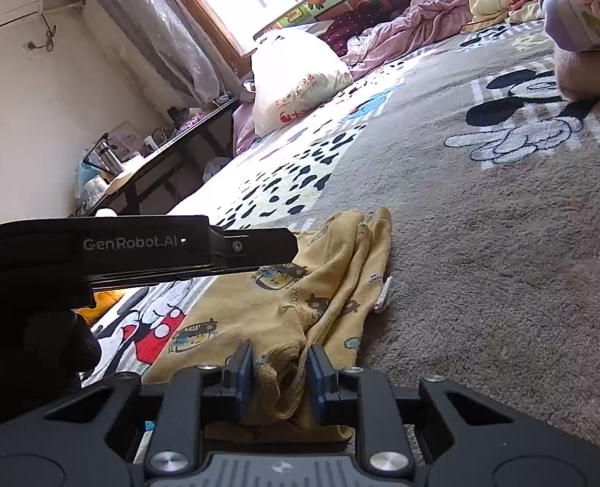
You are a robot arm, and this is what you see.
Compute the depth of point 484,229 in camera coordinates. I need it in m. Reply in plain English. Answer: Looks like 0.20 m.
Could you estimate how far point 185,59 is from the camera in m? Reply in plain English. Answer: The camera is 1.83 m from point 185,59.
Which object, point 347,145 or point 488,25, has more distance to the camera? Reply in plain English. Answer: Point 488,25 is more distant.
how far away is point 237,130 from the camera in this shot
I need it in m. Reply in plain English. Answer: The depth is 1.58 m.
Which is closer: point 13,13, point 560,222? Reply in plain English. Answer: Point 560,222, it seems.
